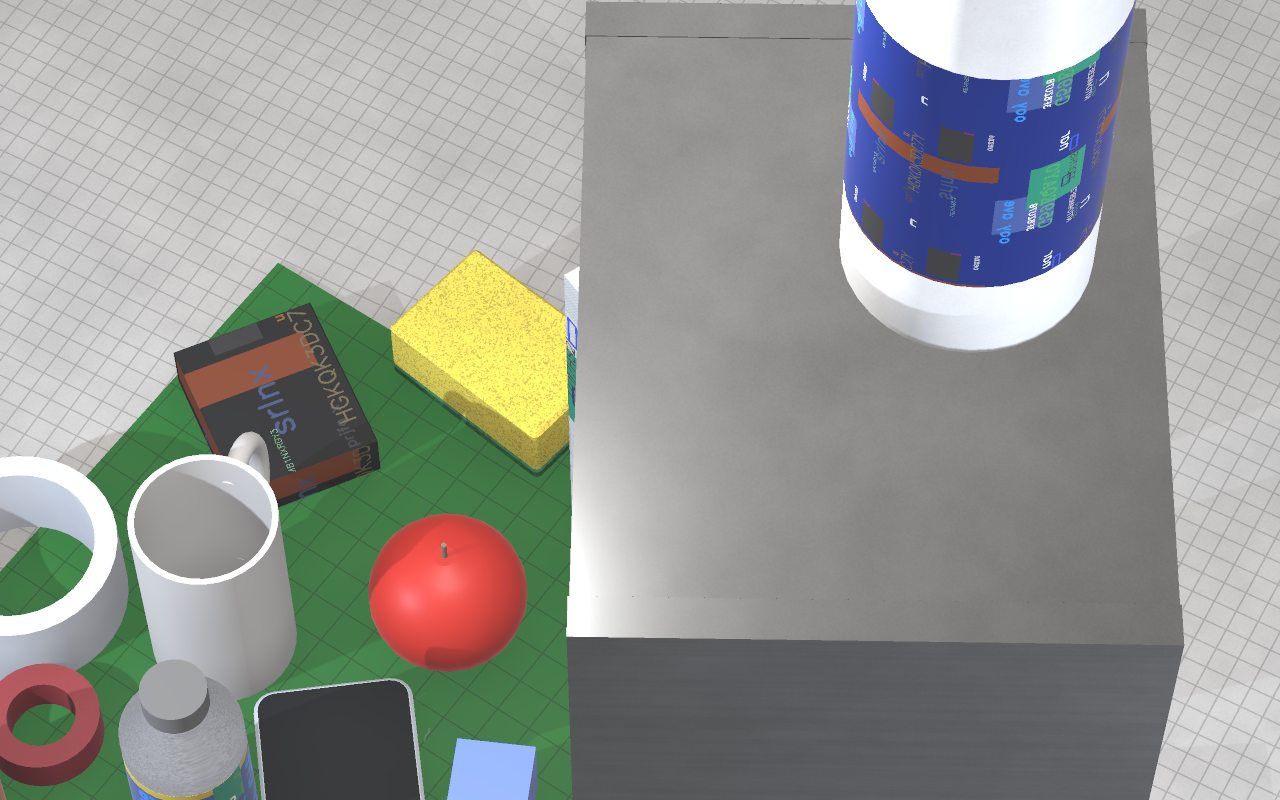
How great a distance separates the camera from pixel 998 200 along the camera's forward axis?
4.318ft

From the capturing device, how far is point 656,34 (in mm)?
1464

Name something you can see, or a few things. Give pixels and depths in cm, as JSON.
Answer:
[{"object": "bottle", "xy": [185, 738], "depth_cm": 179.4}]

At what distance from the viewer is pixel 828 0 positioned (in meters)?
2.14

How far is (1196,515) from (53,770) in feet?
1.83

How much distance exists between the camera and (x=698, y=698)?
53.87 inches

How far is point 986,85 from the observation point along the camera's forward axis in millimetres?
1264

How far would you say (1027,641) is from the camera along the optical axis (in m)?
1.33

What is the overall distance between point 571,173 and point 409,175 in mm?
83

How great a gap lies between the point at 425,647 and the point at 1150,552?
1.972 ft

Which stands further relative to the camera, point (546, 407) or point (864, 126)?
point (546, 407)

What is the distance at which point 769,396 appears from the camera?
1.38 metres

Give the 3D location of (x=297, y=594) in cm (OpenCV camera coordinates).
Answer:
(-16.3, 9.3, 195.1)

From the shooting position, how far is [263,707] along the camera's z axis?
6.263 ft

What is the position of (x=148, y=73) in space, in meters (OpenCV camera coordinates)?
(-0.255, -0.169, 2.119)

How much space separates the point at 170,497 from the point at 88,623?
78 millimetres

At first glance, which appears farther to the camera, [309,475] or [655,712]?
[309,475]
